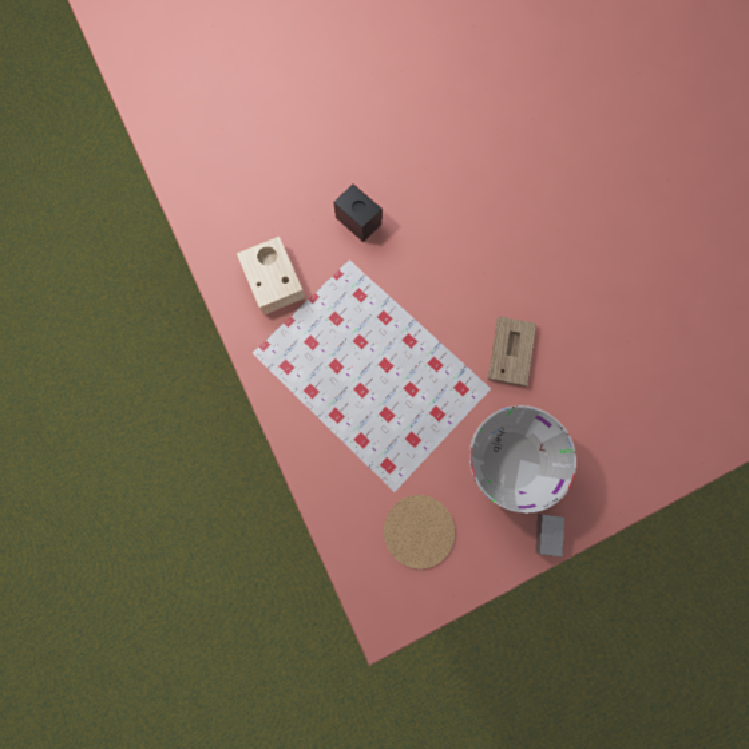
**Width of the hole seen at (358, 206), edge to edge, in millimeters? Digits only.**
22

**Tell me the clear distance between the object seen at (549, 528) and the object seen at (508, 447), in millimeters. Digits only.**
22

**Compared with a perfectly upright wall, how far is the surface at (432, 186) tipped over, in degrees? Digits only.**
90

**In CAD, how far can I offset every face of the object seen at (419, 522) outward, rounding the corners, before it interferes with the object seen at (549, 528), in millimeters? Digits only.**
115

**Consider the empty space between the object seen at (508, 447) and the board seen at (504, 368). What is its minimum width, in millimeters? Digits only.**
54

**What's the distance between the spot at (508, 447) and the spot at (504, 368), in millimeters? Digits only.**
116

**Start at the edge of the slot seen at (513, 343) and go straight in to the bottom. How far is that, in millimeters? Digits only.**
11

